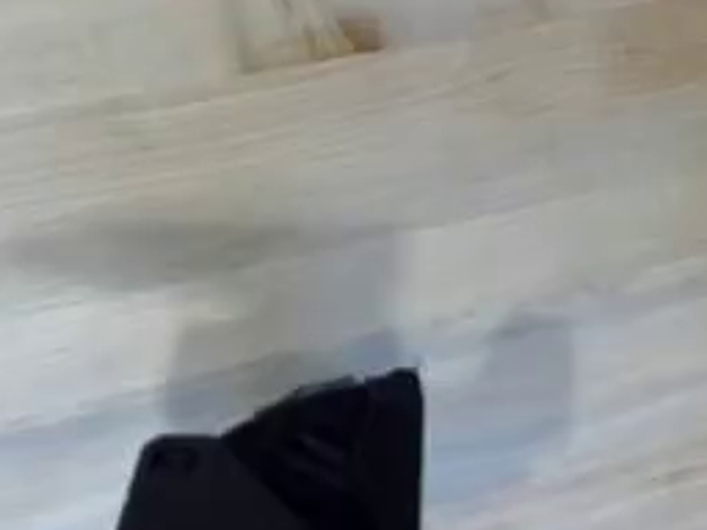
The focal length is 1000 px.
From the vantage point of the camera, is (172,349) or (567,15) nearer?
(172,349)

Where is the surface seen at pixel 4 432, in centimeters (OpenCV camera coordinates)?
(-16.2, 7.9, 47.9)

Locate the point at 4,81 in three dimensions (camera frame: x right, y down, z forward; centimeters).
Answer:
(-16.1, -8.4, 48.4)

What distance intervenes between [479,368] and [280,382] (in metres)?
0.102

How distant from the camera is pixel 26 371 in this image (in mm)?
481

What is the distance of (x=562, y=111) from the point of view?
0.522m

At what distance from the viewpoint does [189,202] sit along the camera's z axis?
0.494 metres

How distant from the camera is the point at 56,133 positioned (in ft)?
1.595

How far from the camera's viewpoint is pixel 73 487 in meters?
0.483

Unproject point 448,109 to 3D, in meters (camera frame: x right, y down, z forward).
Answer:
(0.049, -0.079, 0.514)

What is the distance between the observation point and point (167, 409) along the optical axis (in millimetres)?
490

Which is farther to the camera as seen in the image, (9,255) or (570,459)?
(570,459)

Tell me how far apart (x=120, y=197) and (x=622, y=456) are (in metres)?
0.289

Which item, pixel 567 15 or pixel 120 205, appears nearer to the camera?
pixel 120 205

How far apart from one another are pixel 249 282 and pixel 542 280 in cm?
15.0

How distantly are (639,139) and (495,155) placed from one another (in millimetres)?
80

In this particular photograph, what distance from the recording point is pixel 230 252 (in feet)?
1.628

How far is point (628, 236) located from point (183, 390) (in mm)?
243

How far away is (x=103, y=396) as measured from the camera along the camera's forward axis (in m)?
0.486

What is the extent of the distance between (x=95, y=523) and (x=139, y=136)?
18.6 cm

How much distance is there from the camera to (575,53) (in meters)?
0.524
